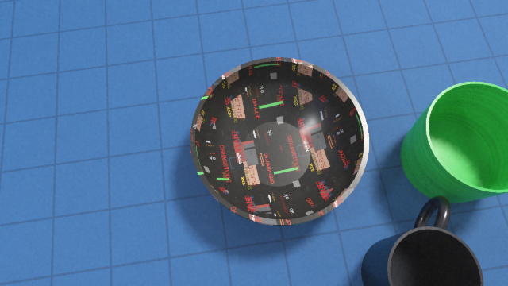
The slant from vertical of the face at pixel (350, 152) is 30°.
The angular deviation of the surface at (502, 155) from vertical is 5°.
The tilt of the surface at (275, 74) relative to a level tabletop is 69°.
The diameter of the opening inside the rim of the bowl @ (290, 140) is 15.4 centimeters.
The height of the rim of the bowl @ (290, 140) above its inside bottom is 5.4 centimeters.
